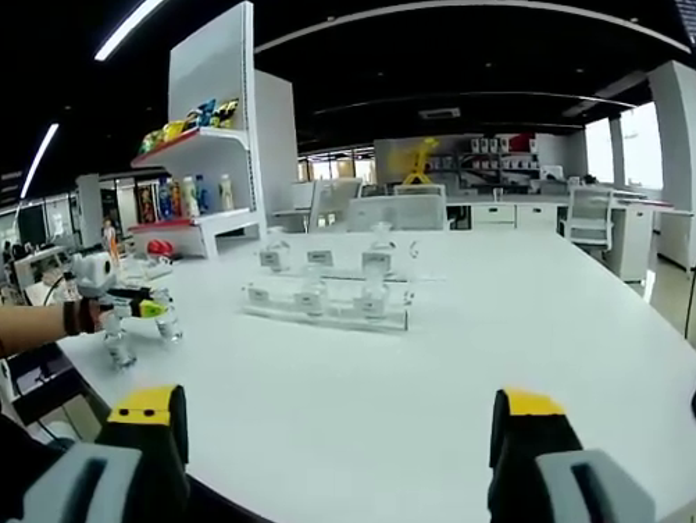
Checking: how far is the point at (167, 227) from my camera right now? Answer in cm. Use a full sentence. Measured from the camera, the point at (167, 227) is 113 centimeters away.
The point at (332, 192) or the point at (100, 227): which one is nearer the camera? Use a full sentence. In the comparison between the point at (332, 192) and the point at (100, 227), the closer to the camera is the point at (332, 192).
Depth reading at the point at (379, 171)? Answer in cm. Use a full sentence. The range from the camera to the point at (379, 171) is 546 centimeters.
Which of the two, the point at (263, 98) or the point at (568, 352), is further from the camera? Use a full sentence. Of the point at (263, 98) and the point at (568, 352), the camera is farther from the point at (263, 98).
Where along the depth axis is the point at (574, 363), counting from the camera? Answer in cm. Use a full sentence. Seen from the camera, the point at (574, 363) lies at a depth of 29 centimeters.
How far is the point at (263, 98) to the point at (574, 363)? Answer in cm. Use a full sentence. Measured point to point, the point at (263, 98) and the point at (574, 363) are 379 centimeters apart.
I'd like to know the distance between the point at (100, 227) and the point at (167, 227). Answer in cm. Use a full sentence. The segment joining the point at (100, 227) and the point at (167, 227) has a length of 733 centimeters.
